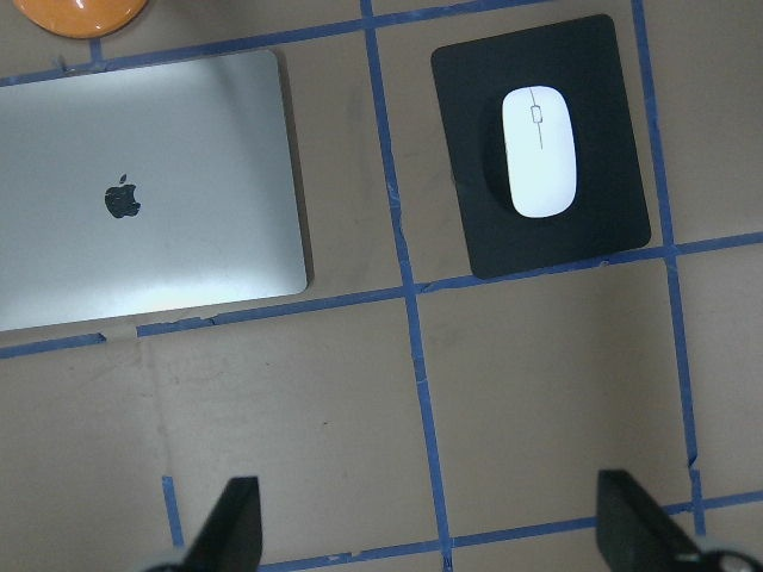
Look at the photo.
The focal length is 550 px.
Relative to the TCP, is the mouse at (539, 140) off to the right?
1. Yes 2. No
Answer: 1
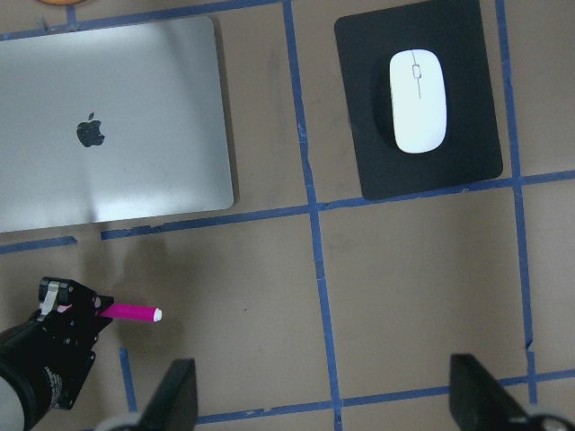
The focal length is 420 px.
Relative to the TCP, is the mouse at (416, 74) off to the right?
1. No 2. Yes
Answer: 2
